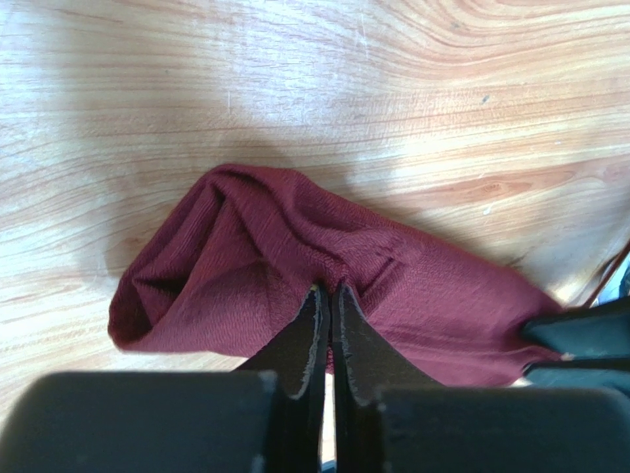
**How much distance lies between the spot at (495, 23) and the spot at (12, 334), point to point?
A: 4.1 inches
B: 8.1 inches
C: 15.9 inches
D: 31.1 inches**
B

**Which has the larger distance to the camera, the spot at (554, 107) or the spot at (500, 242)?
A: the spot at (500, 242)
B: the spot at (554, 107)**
A

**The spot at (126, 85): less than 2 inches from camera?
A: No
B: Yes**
A

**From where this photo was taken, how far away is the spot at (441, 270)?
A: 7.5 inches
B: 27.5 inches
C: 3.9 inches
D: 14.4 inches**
A

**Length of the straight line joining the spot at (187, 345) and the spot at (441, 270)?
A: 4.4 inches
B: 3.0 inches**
A

